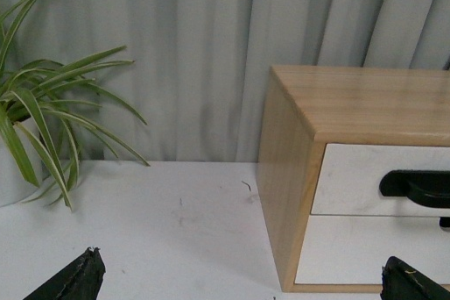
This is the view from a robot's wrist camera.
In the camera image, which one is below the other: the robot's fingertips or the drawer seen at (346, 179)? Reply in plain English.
The robot's fingertips appear below the drawer seen at (346, 179) in the camera image.

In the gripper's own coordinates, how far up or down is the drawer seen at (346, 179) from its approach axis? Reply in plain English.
It's 9.8 cm down in the gripper's frame.

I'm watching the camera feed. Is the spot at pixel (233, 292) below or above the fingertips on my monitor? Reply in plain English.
In the 2D image, the spot at pixel (233, 292) is below the fingertips.

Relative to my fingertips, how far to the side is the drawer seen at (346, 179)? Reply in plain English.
It comes to 12.7 cm to the right.

